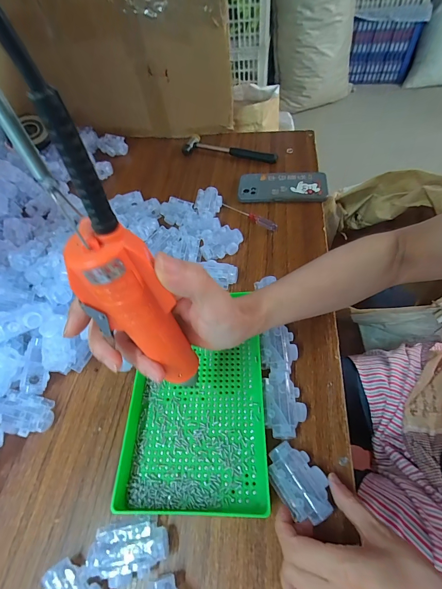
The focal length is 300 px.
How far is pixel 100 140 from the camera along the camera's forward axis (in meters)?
0.685

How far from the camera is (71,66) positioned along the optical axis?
60.9 centimetres

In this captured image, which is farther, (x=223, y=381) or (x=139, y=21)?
(x=139, y=21)

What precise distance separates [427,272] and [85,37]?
696 mm

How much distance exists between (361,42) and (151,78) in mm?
1803

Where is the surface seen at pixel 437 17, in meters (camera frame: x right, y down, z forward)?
(1.133, -1.449, 1.577)

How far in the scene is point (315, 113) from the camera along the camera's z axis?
6.183 feet

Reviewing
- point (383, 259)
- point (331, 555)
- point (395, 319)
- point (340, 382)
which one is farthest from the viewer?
point (395, 319)

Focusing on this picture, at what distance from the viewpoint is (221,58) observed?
0.577 m

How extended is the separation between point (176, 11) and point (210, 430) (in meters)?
0.669

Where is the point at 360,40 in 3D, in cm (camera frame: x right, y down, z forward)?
(80.8, -146.8, 174.1)

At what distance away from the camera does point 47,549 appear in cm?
29.8

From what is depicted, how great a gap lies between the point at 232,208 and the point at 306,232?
14.3cm

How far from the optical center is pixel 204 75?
2.014 feet

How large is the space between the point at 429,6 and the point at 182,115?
1794 millimetres

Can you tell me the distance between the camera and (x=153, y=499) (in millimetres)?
301

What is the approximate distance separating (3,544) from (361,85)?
8.243 ft

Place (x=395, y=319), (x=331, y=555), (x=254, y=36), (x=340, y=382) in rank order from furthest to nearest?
(x=254, y=36)
(x=395, y=319)
(x=340, y=382)
(x=331, y=555)

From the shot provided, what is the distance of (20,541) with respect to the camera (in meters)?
0.305

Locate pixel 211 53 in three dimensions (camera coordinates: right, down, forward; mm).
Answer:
(-17, -458, 572)

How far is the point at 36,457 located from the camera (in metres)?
0.348

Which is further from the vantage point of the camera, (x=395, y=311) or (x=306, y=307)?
(x=395, y=311)

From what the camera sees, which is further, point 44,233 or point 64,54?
point 64,54
